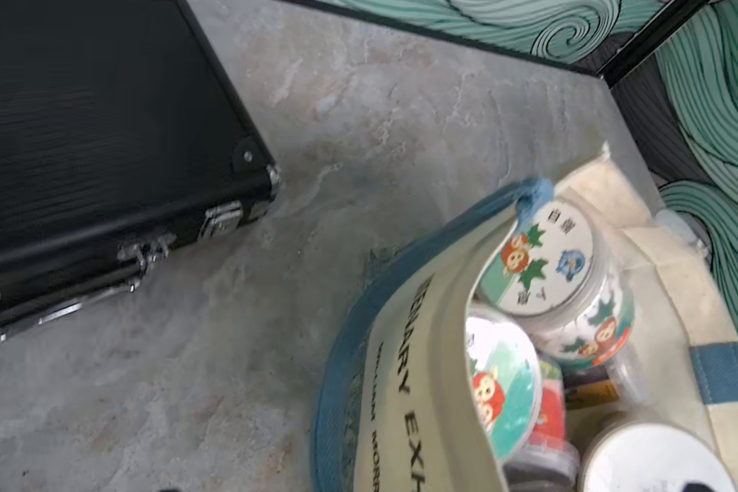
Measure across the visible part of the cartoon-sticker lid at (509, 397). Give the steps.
Real size ≈ 7.2 cm
Endpoints: (493, 309), (519, 448)
Apparent size = sqrt((519 - 493)^2 + (448 - 309)^2) = 141 px
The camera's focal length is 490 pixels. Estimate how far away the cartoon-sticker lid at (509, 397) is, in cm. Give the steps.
Depth = focal length * real size / apparent size = 490 * 7.2 / 141 = 25.0 cm
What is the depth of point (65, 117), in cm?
30.3
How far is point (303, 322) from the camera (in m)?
0.391
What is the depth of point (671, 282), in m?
0.345
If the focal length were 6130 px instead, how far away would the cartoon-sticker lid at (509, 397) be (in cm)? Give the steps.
Depth = focal length * real size / apparent size = 6130 * 7.2 / 141 = 313.0 cm
